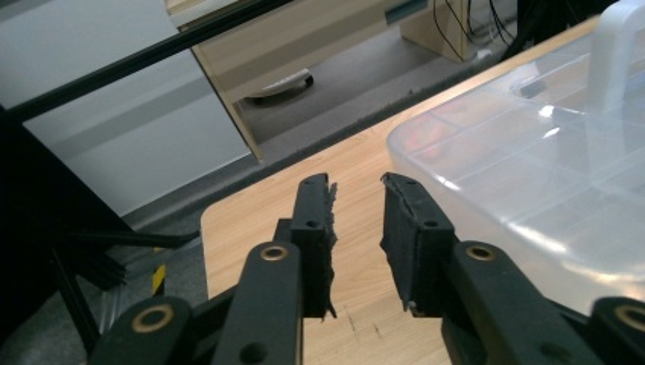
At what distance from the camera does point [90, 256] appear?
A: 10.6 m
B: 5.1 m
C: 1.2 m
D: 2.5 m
C
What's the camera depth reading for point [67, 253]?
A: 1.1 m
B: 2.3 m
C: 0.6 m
A
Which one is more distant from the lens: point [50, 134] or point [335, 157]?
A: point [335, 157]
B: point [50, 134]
B
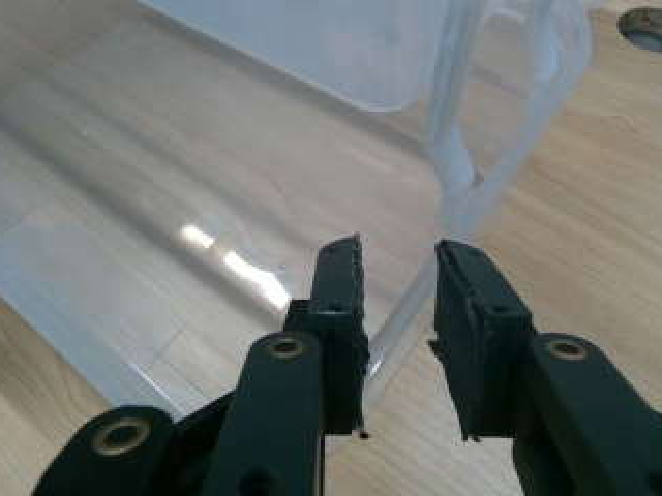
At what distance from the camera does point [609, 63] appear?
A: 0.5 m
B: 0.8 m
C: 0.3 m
C
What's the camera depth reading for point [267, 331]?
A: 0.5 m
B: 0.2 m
B
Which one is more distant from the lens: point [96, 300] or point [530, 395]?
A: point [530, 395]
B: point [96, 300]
B
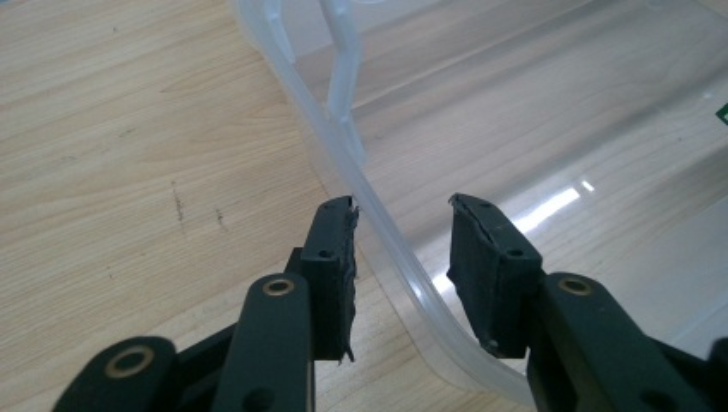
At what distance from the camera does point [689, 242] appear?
0.2 m
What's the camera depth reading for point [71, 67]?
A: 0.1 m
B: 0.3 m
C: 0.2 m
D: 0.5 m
B
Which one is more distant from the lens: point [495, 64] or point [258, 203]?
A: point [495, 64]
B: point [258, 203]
A
